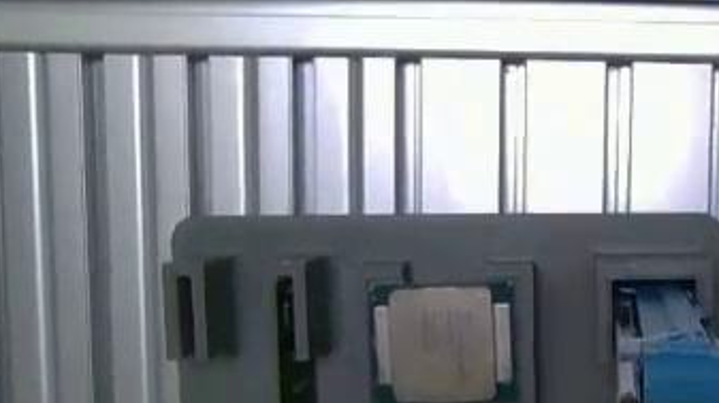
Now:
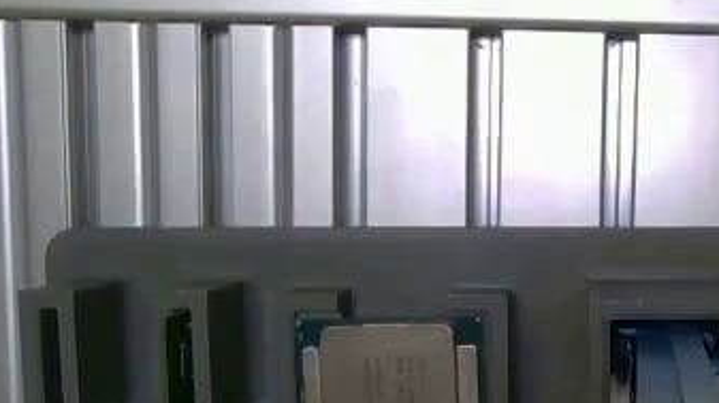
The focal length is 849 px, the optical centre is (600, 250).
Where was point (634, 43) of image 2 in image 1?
[629, 69]
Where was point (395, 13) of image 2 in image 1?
[443, 48]
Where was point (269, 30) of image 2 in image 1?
[345, 61]
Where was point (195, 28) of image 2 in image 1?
[287, 60]
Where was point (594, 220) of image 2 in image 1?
[598, 207]
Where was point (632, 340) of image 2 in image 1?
[631, 296]
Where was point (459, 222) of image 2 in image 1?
[493, 209]
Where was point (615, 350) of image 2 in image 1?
[616, 304]
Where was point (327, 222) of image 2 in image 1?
[390, 209]
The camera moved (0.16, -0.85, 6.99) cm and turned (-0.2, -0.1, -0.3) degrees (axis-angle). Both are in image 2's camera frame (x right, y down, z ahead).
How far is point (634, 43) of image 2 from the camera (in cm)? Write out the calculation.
Match in image 1: (629, 69)
Lens distortion: small
Corrected for the turn = (629, 69) rotated by (0.2, 0.1, 0.3) degrees = (631, 66)
Disparity in y = 66 - 43 = 23 px
Pixels from centre = 66 - 250 = -184 px
Depth = (focal length · move down - pixels from centre · move ahead) / disparity = (849 · (-0.85) - (-184) · 6.99) / 23 = (-721.65 - (-1286.16)) / 23 = 564.51 / 23 = 24.5 cm
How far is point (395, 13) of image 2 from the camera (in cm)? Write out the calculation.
Match in image 1: (443, 48)
Lens distortion: small
Corrected for the turn = (443, 48) rotated by (0.2, 0.1, 0.3) degrees = (445, 44)
Disparity in x = 445 - 395 = 50 px
Pixels from centre = 445 - 600 = -155 px
Depth = (focal length · move right - pixels from centre · move ahead) / disparity = (849 · 0.16 - (-155) · 6.99) / 50 = (135.84 - (-1083.45)) / 50 = 1219.29 / 50 = 24.4 cm
